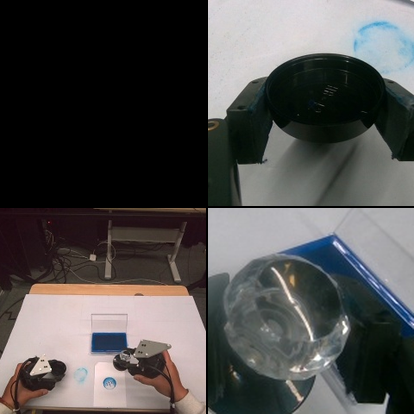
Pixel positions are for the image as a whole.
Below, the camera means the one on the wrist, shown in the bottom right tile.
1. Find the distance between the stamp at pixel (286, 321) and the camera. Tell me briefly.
Maybe 8 cm.
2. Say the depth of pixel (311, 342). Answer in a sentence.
The depth is 8 cm.
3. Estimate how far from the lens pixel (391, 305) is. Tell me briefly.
26 cm, roughly.
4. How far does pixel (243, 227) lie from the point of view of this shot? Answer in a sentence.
Its depth is about 29 cm.
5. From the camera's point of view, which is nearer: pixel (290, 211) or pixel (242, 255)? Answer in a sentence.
It looks like pixel (242, 255) is nearer.
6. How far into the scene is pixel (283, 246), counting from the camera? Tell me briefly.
Looks like 29 cm.
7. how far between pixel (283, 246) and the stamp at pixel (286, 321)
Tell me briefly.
Around 22 cm.
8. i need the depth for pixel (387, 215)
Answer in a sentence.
The depth is 30 cm.
